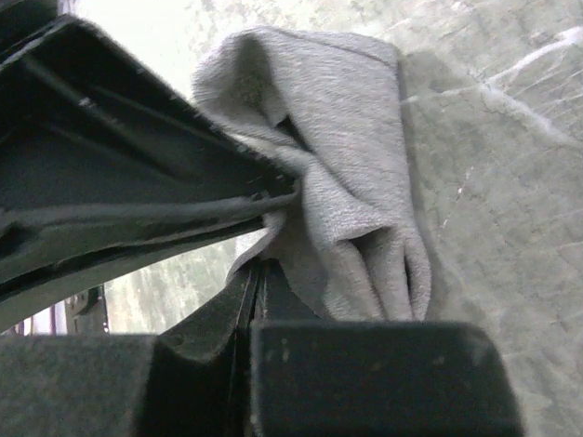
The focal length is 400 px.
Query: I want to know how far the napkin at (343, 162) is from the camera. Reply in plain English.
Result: Its depth is about 12.7 centimeters.
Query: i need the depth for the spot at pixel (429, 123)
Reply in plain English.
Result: It's 13.4 centimeters away.
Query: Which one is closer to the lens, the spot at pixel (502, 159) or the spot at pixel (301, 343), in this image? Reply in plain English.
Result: That would be the spot at pixel (301, 343).
